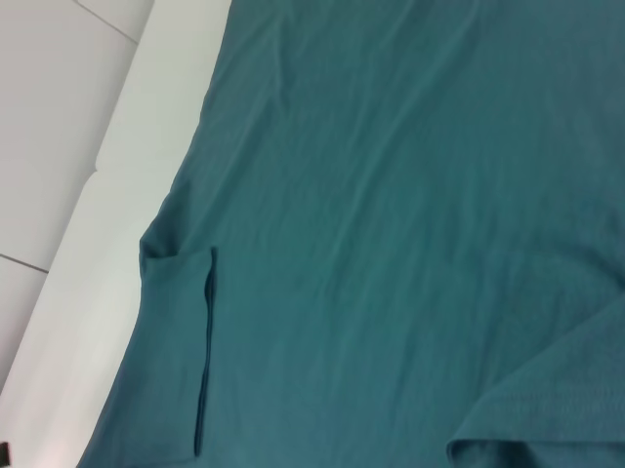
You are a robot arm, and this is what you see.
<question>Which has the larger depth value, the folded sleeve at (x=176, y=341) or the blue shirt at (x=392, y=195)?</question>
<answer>folded sleeve</answer>
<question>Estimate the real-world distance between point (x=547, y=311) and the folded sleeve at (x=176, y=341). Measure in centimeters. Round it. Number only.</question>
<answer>34</answer>
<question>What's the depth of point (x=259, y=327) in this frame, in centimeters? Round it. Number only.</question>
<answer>47</answer>
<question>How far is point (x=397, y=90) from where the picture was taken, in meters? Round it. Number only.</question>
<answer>0.47</answer>
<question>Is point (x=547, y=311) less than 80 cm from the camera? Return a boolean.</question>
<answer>True</answer>
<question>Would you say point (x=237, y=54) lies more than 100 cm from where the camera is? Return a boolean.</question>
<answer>False</answer>
